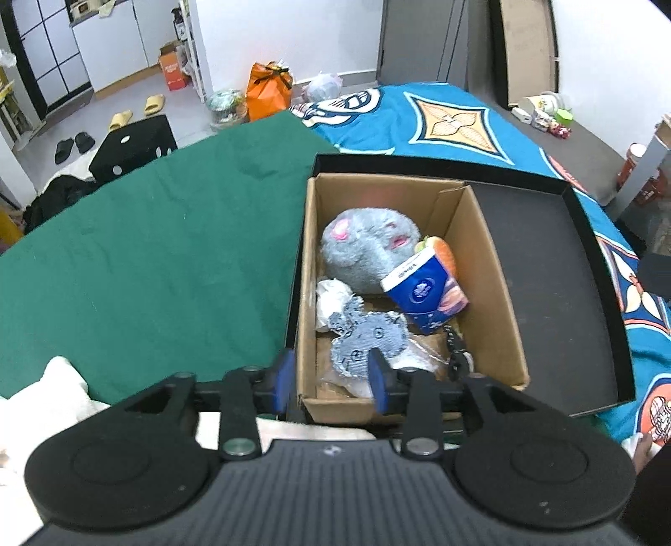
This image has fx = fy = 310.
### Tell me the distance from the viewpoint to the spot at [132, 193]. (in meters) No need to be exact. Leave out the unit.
0.41

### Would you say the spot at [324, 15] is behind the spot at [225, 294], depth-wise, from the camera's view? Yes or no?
yes

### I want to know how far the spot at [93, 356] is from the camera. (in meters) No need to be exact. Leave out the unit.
0.28

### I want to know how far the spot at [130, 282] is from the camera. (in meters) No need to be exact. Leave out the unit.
0.33

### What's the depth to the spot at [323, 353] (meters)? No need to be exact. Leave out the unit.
0.28

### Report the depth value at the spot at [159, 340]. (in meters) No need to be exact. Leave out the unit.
0.30

